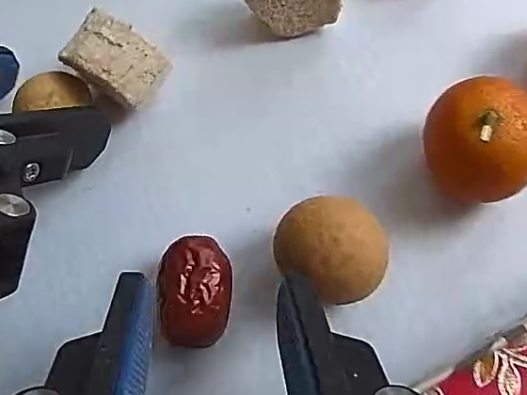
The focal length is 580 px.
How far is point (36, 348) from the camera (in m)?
0.155
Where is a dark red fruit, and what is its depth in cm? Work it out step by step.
Location: (197, 269)
Edge pixels: (194, 235), (194, 347)
Span in pixels = 347 - 235 = 112 px
Physical span ≈ 2.8 cm
Distance = focal length × physical span / span in pixels = 580 × 2.8 / 112 = 14.5 cm
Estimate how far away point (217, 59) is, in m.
0.186
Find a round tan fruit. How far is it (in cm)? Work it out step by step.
Location: (327, 240)
Edge pixels: (287, 214), (381, 281)
Span in pixels = √((381 - 287)² + (281 - 214)²) = 115 px
Physical span ≈ 2.8 cm
Distance = focal length × physical span / span in pixels = 580 × 2.8 / 115 = 14.1 cm
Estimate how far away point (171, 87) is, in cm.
18.4
